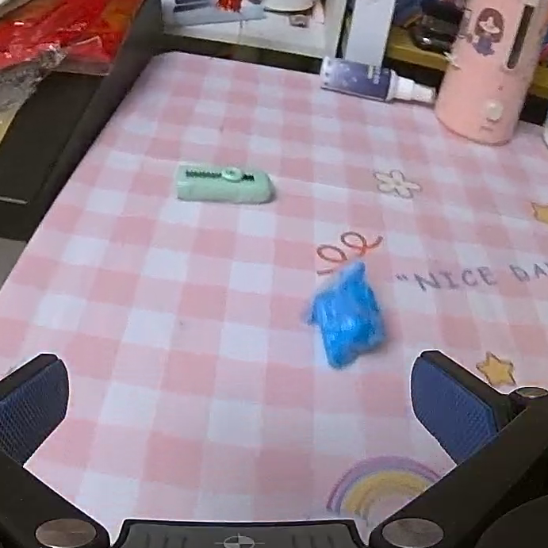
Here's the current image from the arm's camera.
If the green eraser were pushed straight away from the blue packet at column 347, row 321, which way would it move from the camera's view, left or right?
left
If a tape measure were stretched from the blue packet at column 347, row 321 to the green eraser, which way would it unroll in the image, left or right?
left
